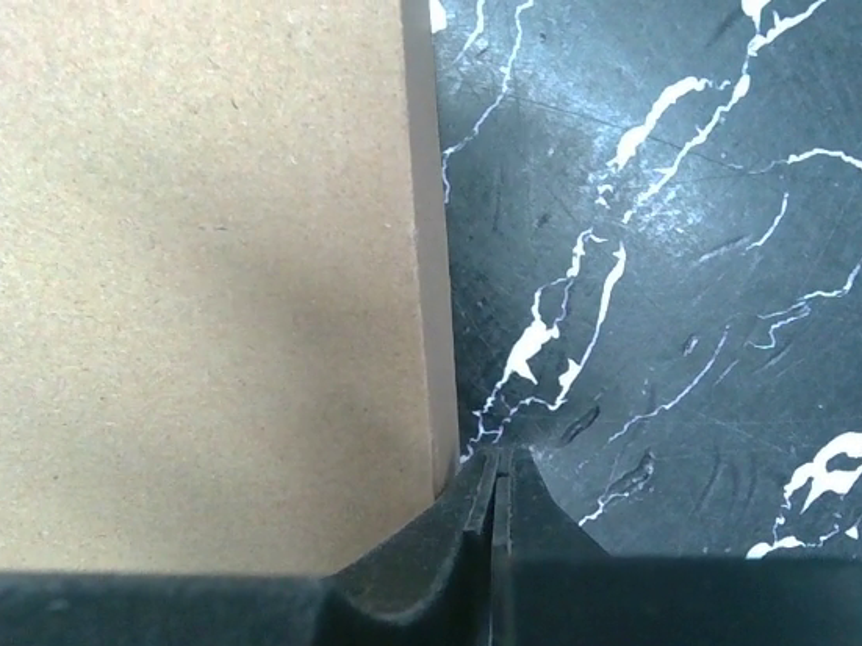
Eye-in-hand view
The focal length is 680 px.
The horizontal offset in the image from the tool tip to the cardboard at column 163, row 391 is 0.079 m to the left.
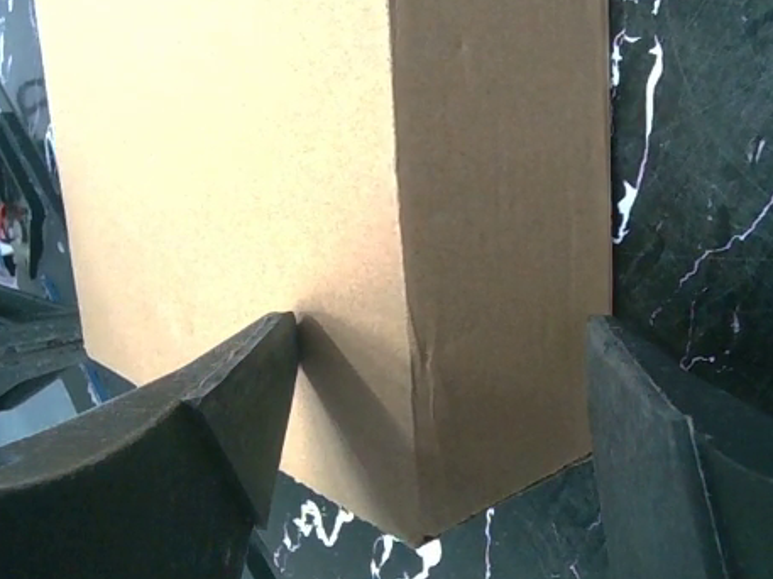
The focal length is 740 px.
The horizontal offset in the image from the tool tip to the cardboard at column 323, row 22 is 0.019 m to the left.
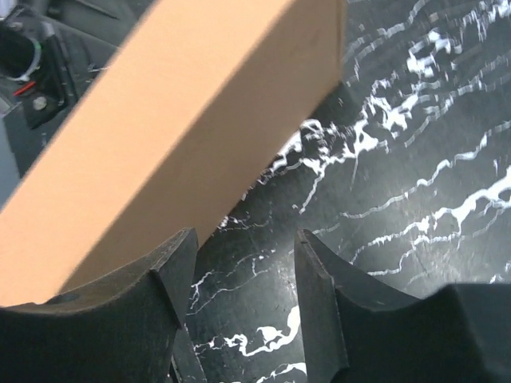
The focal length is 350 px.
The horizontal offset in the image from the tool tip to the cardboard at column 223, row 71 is 0.009 m to the left.
